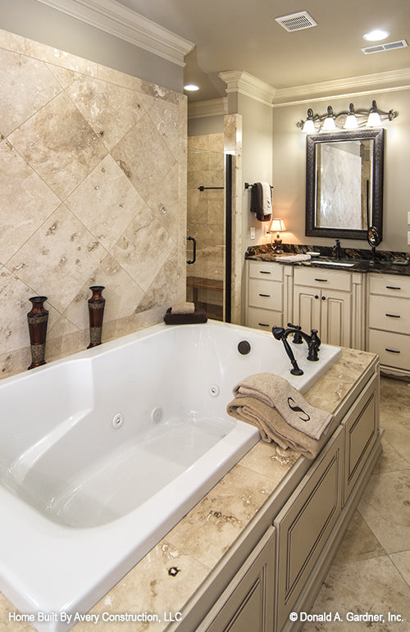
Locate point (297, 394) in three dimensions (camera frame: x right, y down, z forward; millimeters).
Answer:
(383, 327, 1813)

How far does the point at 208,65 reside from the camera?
370cm

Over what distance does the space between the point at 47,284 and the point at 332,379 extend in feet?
5.13

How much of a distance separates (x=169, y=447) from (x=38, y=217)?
4.69 feet

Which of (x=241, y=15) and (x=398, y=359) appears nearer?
(x=241, y=15)

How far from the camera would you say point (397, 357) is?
12.0 ft

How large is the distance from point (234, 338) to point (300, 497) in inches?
56.6

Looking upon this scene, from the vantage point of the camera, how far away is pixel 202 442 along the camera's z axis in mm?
2553

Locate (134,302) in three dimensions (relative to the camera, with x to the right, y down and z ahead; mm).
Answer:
(-474, -93, 2916)

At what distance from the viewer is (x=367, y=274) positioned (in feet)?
12.2

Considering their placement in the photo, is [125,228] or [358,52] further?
[358,52]

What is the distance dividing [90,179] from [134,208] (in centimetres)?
39

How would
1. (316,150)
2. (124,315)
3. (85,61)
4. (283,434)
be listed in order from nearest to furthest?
1. (283,434)
2. (85,61)
3. (124,315)
4. (316,150)

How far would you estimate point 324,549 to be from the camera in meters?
1.80

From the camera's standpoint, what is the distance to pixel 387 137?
13.1ft

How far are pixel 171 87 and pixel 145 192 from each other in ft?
2.68

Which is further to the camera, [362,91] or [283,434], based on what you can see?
[362,91]

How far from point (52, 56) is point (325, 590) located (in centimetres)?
274

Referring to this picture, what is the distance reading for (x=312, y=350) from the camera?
235 centimetres

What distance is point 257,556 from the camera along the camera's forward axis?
1.21 meters

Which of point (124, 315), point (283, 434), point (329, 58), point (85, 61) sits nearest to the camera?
point (283, 434)

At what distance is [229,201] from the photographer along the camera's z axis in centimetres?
419

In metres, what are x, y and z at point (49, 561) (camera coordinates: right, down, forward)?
(-0.38, 0.59, 1.06)
